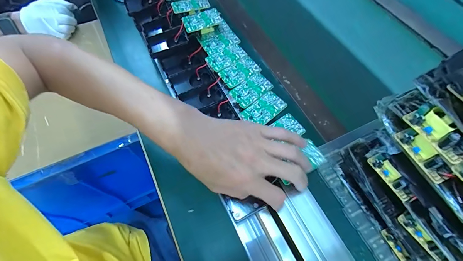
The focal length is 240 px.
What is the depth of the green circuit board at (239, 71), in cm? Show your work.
Endpoints: (223, 81), (255, 62)
Actual size ≈ 6.0 cm
Apparent size = √((255 − 223)² + (81 − 62)²) = 37 px
Distance from the camera = focal length × actual size ÷ apparent size = 240 × 6.0 ÷ 37 = 38.9 cm
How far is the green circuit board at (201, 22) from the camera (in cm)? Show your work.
Endpoints: (184, 25), (220, 15)
Actual size ≈ 6.6 cm
Apparent size = √((220 − 184)² + (25 − 15)²) = 37 px
Distance from the camera = focal length × actual size ÷ apparent size = 240 × 6.6 ÷ 37 = 42.8 cm
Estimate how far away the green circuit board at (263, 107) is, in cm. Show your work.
Endpoints: (241, 119), (276, 94)
Actual size ≈ 6.2 cm
Apparent size = √((276 − 241)² + (119 − 94)²) = 43 px
Distance from the camera = focal length × actual size ÷ apparent size = 240 × 6.2 ÷ 43 = 34.6 cm
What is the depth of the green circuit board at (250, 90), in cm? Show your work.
Endpoints: (235, 101), (266, 79)
Actual size ≈ 5.9 cm
Apparent size = √((266 − 235)² + (101 − 79)²) = 38 px
Distance from the camera = focal length × actual size ÷ apparent size = 240 × 5.9 ÷ 38 = 37.3 cm
